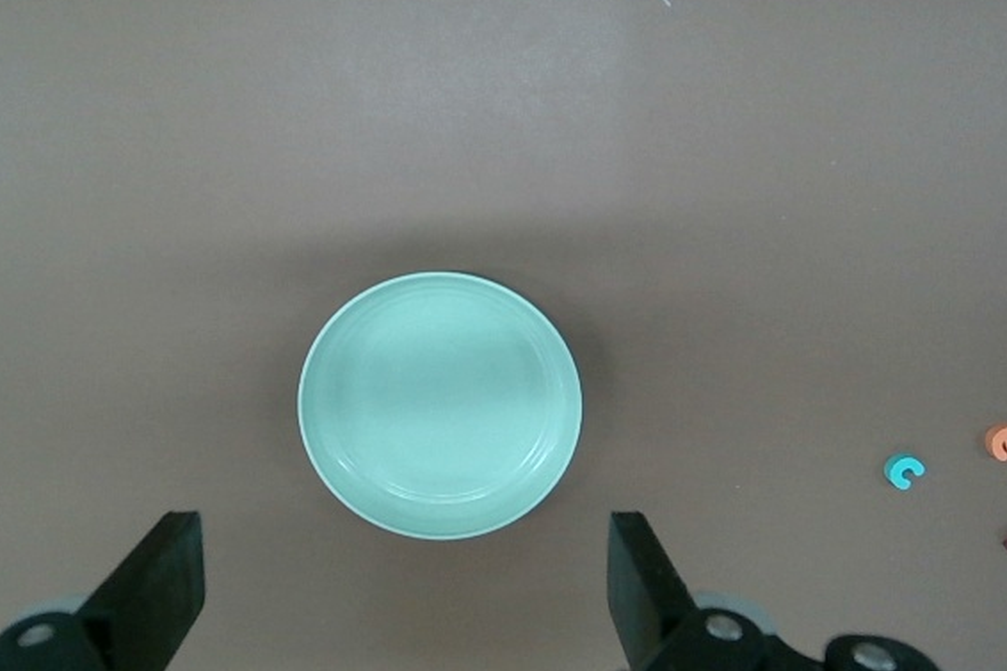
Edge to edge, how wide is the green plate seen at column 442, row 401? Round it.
20cm
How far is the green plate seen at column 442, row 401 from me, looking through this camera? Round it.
50cm
